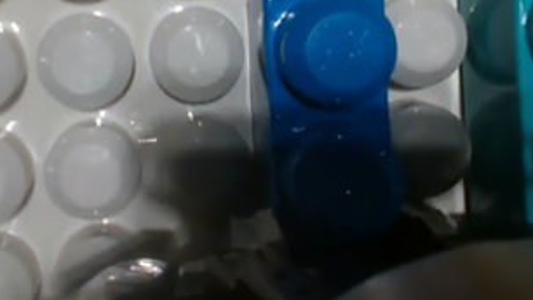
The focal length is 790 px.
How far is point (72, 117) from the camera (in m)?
0.230
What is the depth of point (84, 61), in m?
0.221
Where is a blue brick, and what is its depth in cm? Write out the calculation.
Position in the image: (328, 112)
Endpoints: (268, 120), (389, 113)
Size in pixels = √((389 - 268)² + (120 - 113)²) = 121 px
Actual size ≈ 2.9 cm
Depth = focal length · actual size / size in pixels = 790 · 2.9 / 121 = 18.9 cm
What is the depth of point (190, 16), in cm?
22.8
